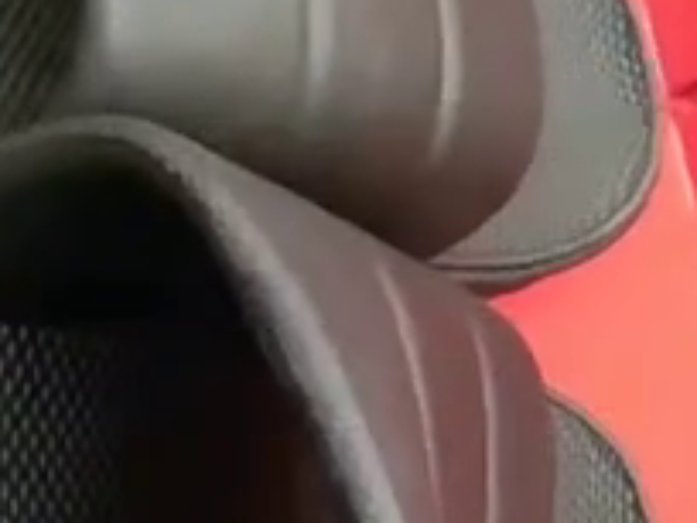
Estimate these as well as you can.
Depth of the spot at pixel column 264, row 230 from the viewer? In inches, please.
Roughly 3.4 inches.
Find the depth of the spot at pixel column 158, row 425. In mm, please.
I'd say 129 millimeters.
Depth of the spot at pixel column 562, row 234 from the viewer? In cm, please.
Somewhere near 20.5 centimeters.
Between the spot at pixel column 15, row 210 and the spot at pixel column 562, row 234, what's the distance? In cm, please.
I get 12.4 centimeters.
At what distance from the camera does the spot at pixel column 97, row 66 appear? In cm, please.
About 10.8 centimeters from the camera.
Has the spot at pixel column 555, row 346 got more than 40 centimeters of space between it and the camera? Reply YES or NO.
NO
